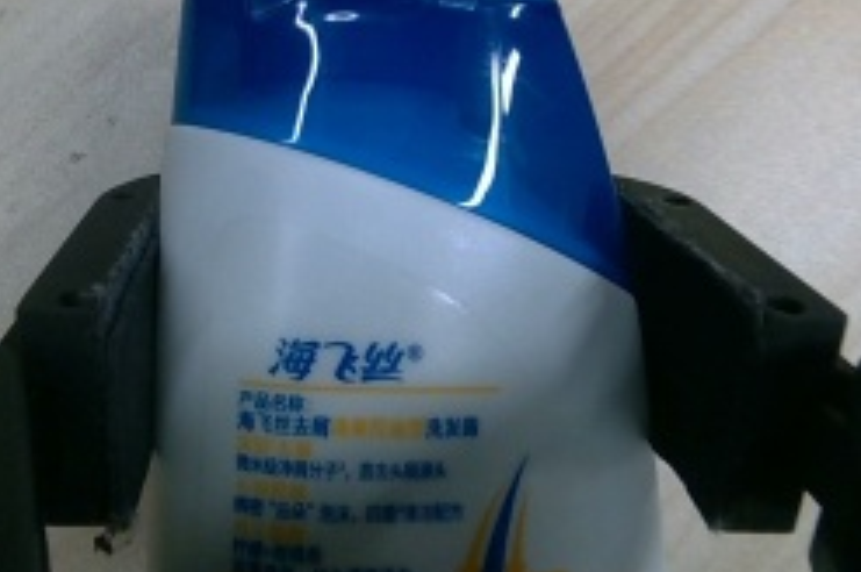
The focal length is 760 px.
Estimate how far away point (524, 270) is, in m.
0.067
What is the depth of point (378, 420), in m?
0.063
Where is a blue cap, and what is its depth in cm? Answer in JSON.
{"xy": [378, 54], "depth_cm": 6.7}
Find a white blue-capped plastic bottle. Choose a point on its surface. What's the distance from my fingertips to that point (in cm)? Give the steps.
Where the fingertips would meet: at (388, 228), depth ≈ 11.4 cm
White blue-capped plastic bottle: at (409, 455), depth ≈ 6.3 cm
Ahead = object depth − fingertip depth = 6.3 − 11.4 = -5.1 cm
Right of the fingertips ≈ -0.3 cm
Down from the fingertips ≈ 1.6 cm
Total distance = √(ahead² + right² + down²) = √((-5.1)² + (-0.3)² + 1.6²) = 5.4 cm
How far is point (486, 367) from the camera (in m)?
0.065
